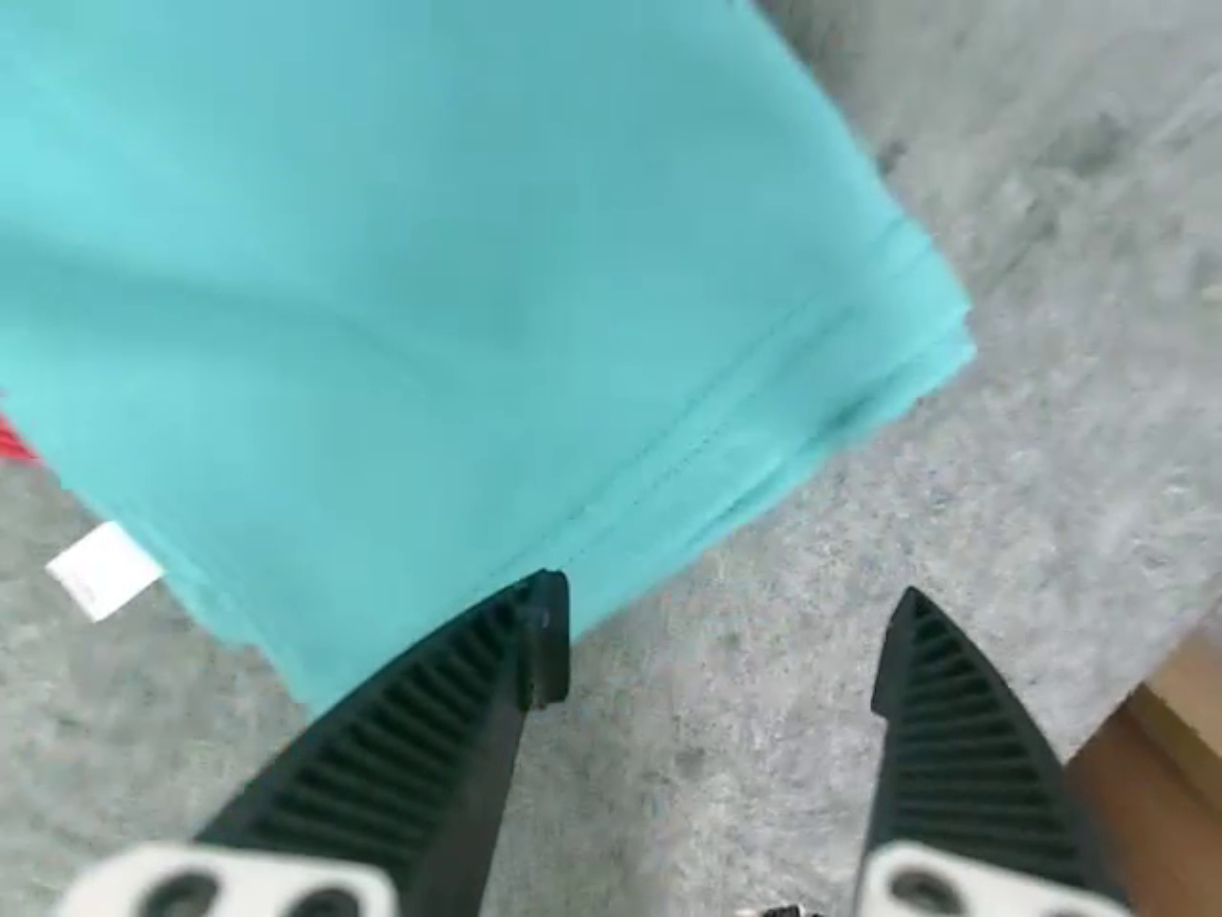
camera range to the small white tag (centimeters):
16
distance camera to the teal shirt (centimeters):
16
